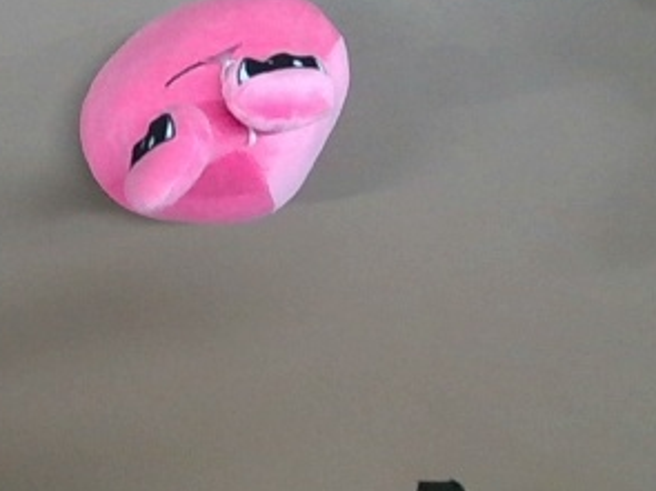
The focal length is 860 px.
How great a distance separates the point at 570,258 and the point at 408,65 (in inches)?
8.01

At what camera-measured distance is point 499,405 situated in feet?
2.414

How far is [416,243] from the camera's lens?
689mm

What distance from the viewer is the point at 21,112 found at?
2.031 feet

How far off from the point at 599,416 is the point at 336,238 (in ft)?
0.882

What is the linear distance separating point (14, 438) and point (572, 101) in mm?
516

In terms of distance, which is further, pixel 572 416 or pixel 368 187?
pixel 572 416

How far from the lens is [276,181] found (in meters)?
0.515

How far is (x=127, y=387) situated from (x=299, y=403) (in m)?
0.139

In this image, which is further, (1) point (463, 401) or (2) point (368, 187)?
(1) point (463, 401)

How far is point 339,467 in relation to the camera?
73.2cm

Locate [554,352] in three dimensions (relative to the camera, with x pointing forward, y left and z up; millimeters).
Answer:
(729, -181, -85)

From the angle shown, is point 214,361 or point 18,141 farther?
point 214,361

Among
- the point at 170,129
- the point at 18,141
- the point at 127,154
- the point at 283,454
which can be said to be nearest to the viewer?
the point at 170,129

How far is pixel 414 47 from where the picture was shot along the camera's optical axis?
2.125ft

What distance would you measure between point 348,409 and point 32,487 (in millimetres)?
268

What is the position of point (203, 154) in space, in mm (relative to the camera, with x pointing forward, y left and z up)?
(445, 65, 48)

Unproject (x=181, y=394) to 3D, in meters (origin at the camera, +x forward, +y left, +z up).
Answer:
(0.696, 0.119, -0.120)

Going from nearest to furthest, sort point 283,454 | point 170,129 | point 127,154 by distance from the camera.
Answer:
1. point 170,129
2. point 127,154
3. point 283,454

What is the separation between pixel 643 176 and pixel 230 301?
0.336 metres

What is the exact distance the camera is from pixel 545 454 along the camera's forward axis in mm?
754

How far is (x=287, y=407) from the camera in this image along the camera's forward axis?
711 millimetres

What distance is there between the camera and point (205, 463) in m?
0.715
